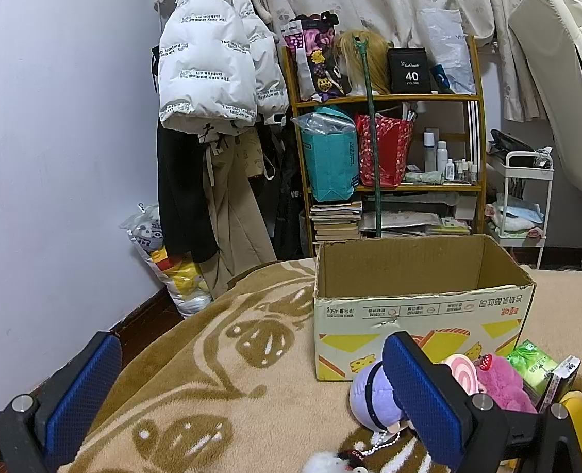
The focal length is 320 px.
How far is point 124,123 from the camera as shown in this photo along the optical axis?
1044mm

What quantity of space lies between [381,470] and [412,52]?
1143 mm

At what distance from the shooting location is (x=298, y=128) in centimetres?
106.6

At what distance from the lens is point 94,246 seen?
3.168ft

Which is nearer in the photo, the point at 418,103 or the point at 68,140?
the point at 68,140

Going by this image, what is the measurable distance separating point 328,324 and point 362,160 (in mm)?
894

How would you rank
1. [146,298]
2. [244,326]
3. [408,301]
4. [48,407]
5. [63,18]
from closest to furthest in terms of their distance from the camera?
[48,407], [408,301], [244,326], [63,18], [146,298]

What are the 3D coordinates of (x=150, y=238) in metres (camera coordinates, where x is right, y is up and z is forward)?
(-0.494, -0.004, 1.050)

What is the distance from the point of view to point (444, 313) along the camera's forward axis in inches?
10.94

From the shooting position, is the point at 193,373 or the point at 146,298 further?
the point at 146,298

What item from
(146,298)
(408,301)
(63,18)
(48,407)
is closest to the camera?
(48,407)

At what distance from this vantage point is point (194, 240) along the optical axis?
1071 millimetres

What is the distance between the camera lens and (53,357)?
2.620 feet

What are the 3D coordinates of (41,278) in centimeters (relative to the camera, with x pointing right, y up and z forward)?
(-78.5, -13.3, 77.6)

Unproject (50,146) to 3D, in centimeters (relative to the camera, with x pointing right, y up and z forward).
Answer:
(-76.4, 30.1, 78.2)

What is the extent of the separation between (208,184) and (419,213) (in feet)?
2.585

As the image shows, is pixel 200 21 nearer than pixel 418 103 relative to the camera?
Yes

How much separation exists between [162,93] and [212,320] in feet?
1.956

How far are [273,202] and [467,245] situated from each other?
3.143ft

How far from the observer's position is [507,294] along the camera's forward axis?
264mm

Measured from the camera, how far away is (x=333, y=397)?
310 mm

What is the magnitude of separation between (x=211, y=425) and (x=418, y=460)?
0.220 m

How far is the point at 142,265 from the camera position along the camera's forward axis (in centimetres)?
117.3
